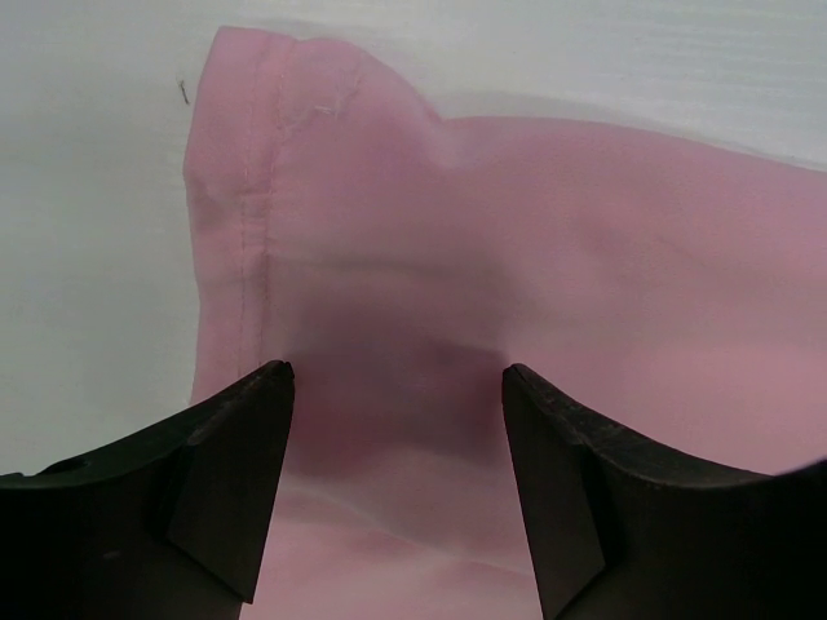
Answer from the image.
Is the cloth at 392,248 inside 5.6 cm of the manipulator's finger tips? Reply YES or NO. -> YES
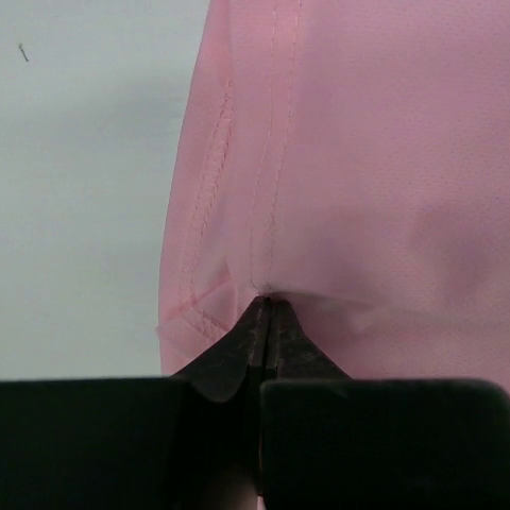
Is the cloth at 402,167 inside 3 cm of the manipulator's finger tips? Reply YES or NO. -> NO
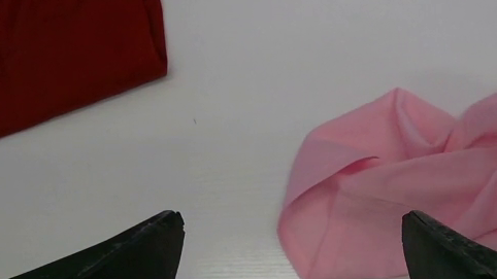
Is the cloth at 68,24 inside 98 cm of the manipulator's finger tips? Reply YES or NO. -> YES
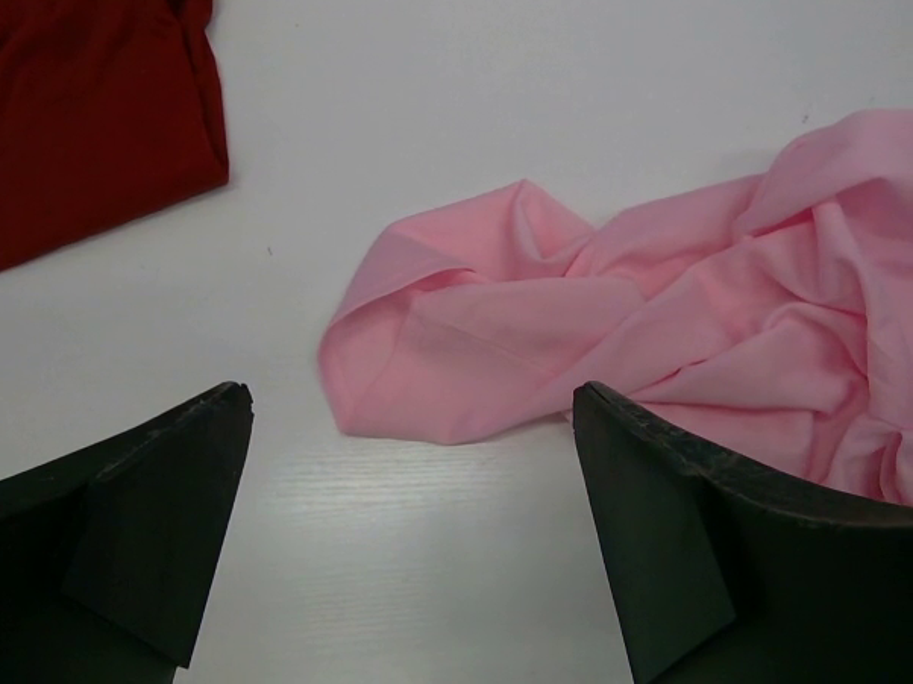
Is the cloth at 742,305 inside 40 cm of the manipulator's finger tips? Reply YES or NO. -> YES
